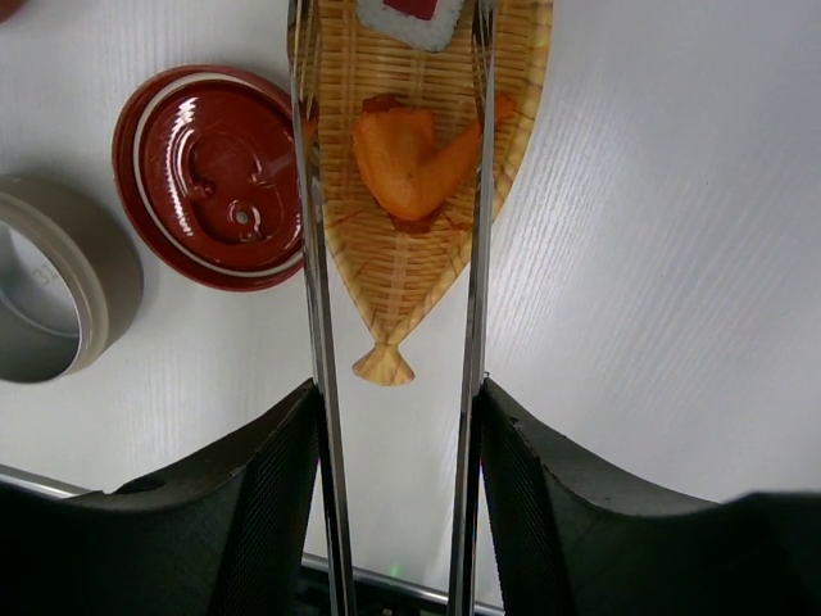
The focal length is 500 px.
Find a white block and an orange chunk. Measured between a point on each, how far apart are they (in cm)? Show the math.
White block: pixel (411, 22), depth ≈ 19.8 cm
Orange chunk: pixel (404, 159), depth ≈ 21.6 cm
Offset in the image plane ≈ 5.0 cm
Depth offset = 21.6 - 19.8 = 1.8 cm
Straight-line distance = √(offset in the image plane² + depth offset²) = √(5.0² + 1.8²) = 5.3 cm
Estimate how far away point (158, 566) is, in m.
0.053
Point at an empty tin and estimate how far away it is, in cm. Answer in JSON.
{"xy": [51, 302], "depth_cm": 32.0}
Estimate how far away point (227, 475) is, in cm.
7.7
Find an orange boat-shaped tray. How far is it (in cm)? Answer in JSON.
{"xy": [411, 275], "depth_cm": 25.6}
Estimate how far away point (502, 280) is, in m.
0.282
